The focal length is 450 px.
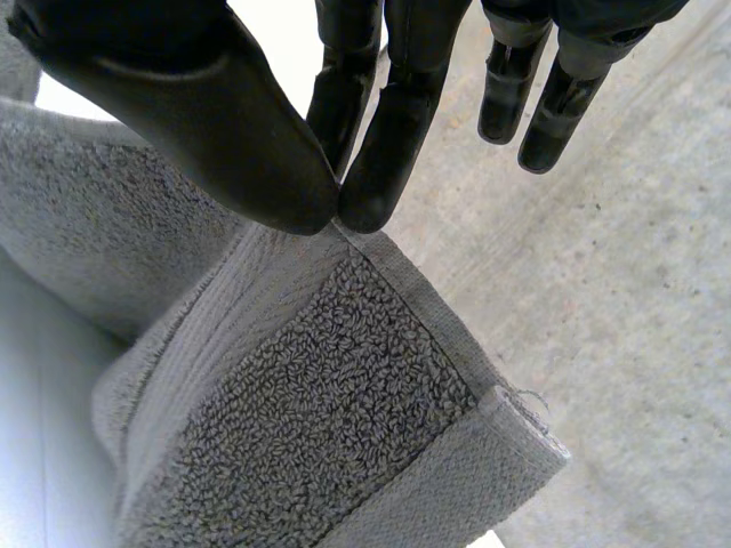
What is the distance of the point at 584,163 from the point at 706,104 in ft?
0.357

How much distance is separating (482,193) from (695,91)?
0.220 metres

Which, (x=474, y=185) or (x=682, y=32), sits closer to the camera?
(x=682, y=32)

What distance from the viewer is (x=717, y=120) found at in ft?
1.302

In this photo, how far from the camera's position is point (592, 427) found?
17.87 inches

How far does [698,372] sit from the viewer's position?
403 mm

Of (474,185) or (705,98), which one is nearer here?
(705,98)

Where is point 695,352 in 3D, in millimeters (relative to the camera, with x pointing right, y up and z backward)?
(302, -74, -404)

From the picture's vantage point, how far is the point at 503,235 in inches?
20.51

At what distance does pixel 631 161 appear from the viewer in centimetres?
43.8

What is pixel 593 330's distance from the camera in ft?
1.497

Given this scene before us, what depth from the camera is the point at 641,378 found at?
1.410 ft

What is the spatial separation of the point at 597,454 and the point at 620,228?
0.748ft

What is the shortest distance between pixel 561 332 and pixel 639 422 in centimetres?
10.8

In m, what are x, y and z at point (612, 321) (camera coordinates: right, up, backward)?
(0.251, -0.051, -0.446)

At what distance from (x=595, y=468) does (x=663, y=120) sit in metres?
0.347

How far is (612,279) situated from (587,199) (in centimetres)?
8.6

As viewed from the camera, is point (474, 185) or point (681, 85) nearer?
point (681, 85)

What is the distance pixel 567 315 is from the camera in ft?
1.551

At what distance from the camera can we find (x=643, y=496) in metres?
0.427

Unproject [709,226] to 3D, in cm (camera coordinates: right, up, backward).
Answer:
(31.2, 3.9, -39.9)
